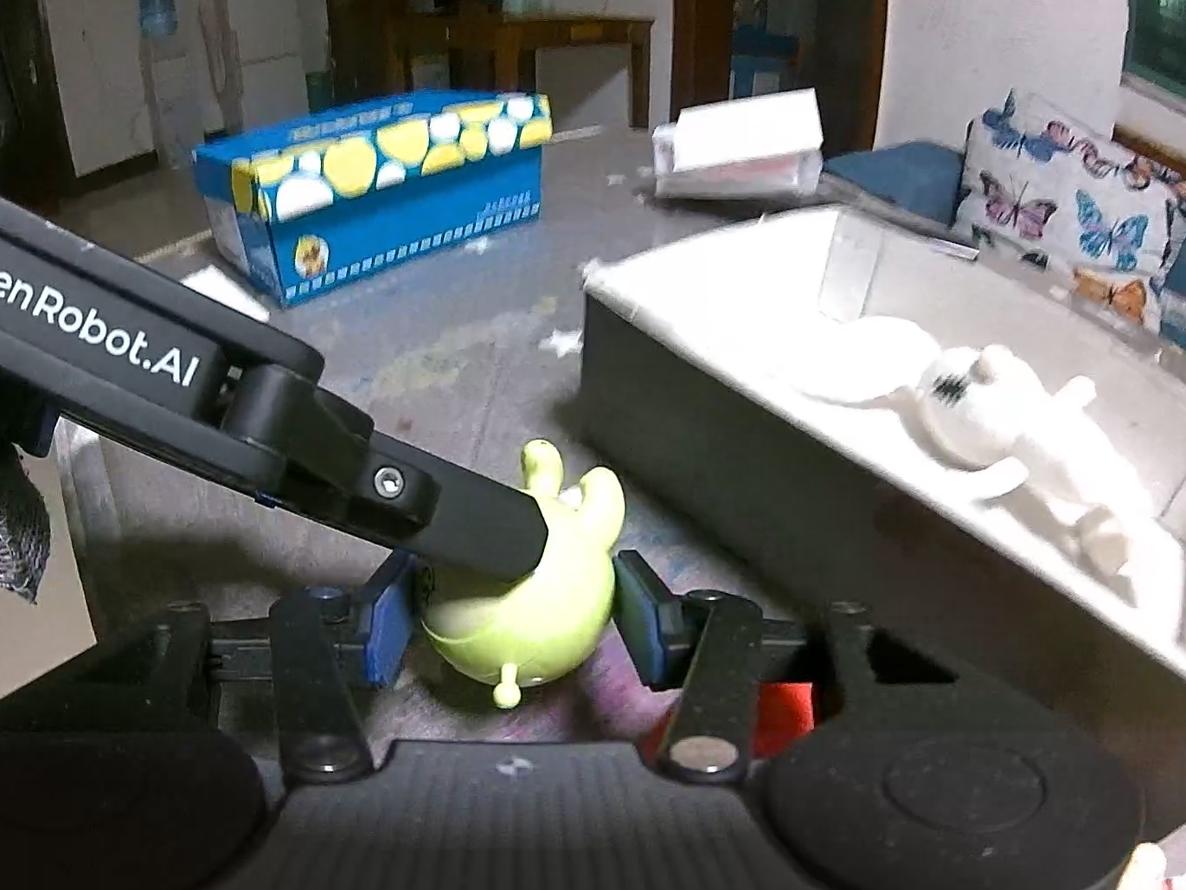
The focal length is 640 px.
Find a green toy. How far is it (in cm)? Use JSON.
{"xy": [506, 636], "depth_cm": 12.0}
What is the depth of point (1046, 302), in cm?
23.3
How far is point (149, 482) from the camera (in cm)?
25.6
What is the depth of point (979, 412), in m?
0.217
